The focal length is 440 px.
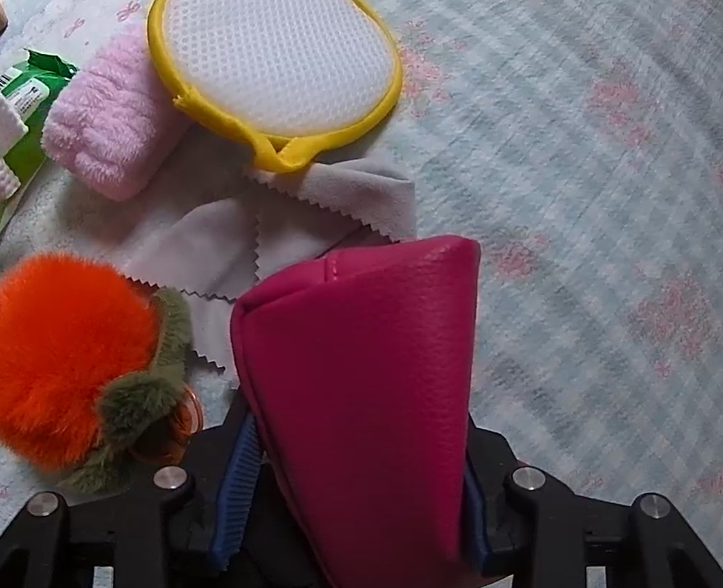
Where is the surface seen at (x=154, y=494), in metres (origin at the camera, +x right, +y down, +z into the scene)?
(-0.038, 0.037, 0.069)

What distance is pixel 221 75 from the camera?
13.3cm

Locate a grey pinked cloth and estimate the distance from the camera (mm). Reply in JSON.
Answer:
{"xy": [228, 235], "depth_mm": 154}

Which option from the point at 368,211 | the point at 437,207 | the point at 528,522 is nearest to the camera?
the point at 528,522

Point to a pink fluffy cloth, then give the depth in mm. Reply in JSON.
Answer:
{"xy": [115, 128], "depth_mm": 136}

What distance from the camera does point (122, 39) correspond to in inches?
5.47

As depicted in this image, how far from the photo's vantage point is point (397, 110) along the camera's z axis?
6.98 inches

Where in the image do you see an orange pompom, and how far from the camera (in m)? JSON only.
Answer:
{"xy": [55, 351], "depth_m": 0.106}

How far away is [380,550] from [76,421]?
0.306 feet

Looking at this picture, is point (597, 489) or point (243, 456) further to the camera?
point (597, 489)

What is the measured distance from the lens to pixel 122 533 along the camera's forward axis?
0.058 m

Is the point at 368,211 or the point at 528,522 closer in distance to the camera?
the point at 528,522

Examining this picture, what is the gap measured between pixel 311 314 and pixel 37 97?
166 mm

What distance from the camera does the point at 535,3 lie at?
0.646ft

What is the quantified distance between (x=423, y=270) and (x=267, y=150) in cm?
7.7

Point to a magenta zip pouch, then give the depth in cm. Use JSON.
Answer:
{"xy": [365, 402], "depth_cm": 8.7}

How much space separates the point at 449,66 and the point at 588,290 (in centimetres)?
11.8

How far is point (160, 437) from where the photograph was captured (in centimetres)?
13.7

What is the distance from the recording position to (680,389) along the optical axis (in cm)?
16.1

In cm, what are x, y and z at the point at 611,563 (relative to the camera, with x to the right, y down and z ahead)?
(4.9, 5.2, 6.4)

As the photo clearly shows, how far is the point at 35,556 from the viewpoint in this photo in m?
0.049
